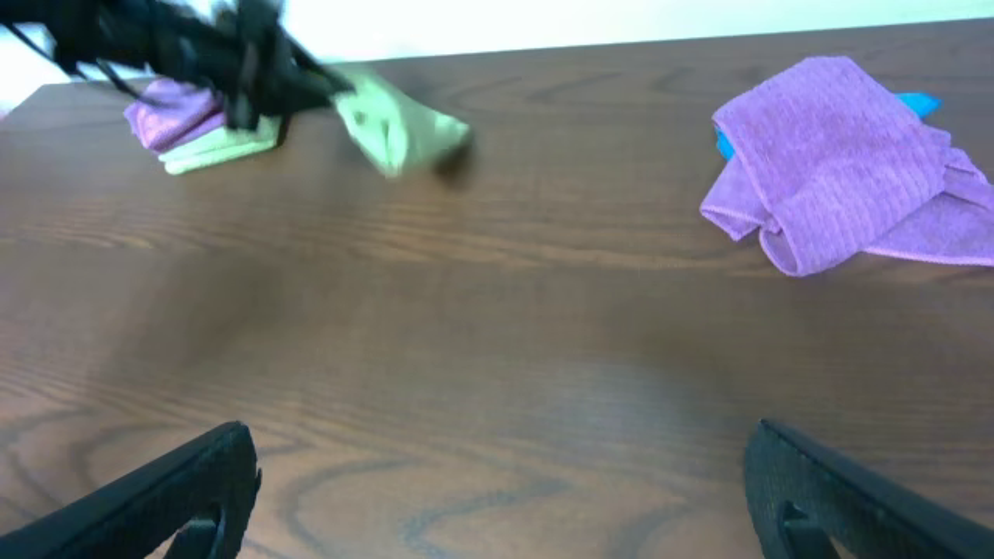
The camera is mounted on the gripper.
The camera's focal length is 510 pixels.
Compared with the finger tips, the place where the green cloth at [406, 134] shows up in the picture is higher.
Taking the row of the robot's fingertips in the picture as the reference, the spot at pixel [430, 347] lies above it.
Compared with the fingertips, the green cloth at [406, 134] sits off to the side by 7.8 centimeters left.
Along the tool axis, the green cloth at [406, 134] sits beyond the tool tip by 37.8 centimeters.
